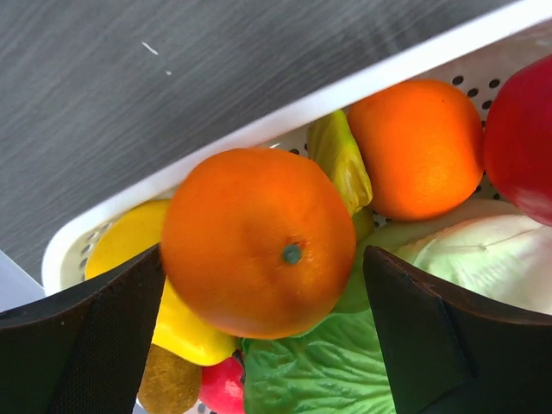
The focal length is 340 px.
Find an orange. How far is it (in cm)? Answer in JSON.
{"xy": [257, 236], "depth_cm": 10.9}
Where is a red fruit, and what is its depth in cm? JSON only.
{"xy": [518, 131], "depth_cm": 12.2}
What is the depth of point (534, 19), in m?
0.11
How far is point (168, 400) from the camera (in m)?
0.21
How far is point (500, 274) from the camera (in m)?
0.15
